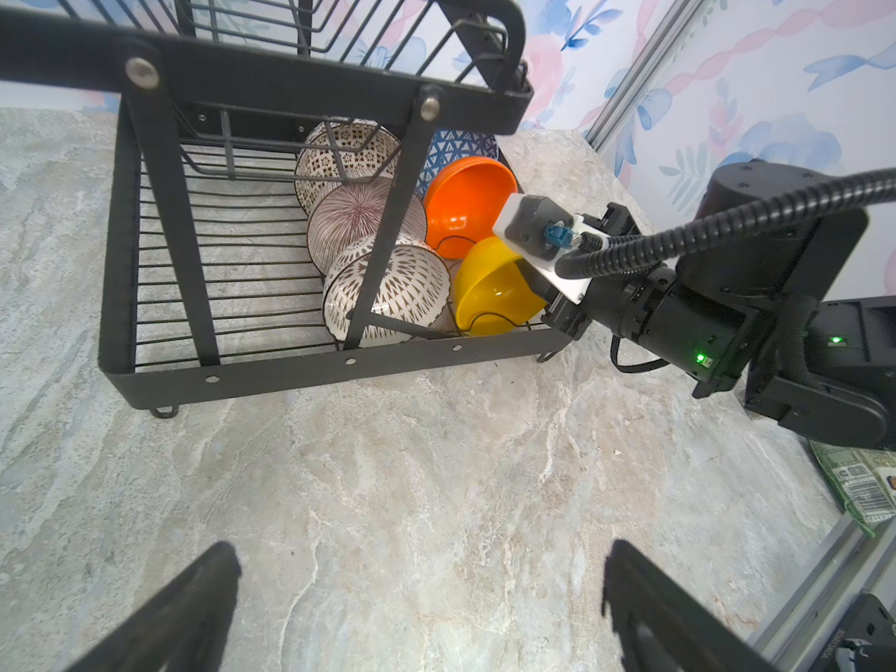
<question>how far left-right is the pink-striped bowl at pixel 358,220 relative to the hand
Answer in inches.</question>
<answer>2.4in left</answer>
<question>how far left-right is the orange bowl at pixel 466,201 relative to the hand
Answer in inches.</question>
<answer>2.2in right</answer>
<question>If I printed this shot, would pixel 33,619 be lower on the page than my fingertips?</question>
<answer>yes</answer>
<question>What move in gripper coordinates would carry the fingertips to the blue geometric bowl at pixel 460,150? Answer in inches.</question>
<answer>1.9in right, then 3.1in up, then 15.4in forward</answer>
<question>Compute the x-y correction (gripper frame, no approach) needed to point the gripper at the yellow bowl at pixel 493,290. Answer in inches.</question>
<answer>2.9in right, then 1.4in down</answer>
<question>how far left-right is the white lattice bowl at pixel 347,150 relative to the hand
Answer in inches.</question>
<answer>2.5in left</answer>
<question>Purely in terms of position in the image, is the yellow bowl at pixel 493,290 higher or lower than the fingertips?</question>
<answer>higher</answer>
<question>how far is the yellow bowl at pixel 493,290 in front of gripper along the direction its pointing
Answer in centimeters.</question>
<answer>29.2cm</answer>
